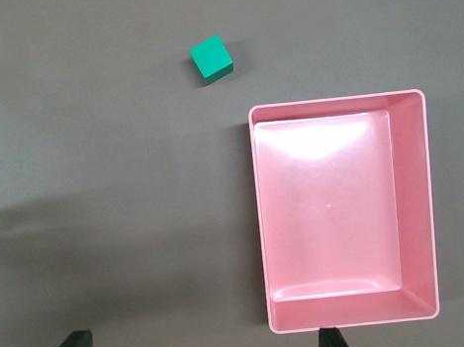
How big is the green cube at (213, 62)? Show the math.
Physical span ≈ 5.7 cm
Edge pixels: (202, 41), (221, 76)
Span in pixels = √((221 - 202)² + (76 - 41)²) = 40 px
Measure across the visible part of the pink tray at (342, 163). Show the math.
Physical span ≈ 25.3 cm
Edge pixels: (260, 220), (431, 203)
Span in pixels = √((431 - 260)² + (220 - 203)²) = 172 px
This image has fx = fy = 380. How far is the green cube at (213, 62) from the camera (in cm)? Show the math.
Depth = focal length · physical span / span in pixels = 380 · 5.7 / 40 = 54.1 cm
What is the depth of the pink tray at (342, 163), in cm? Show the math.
Depth = focal length · physical span / span in pixels = 380 · 25.3 / 172 = 55.9 cm
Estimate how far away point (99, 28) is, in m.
0.609
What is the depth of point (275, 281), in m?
0.635
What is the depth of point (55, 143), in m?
0.625
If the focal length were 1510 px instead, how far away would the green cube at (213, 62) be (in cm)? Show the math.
Depth = focal length · physical span / span in pixels = 1510 · 5.7 / 40 = 215.2 cm
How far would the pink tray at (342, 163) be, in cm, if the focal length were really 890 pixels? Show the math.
Depth = focal length · physical span / span in pixels = 890 · 25.3 / 172 = 130.9 cm
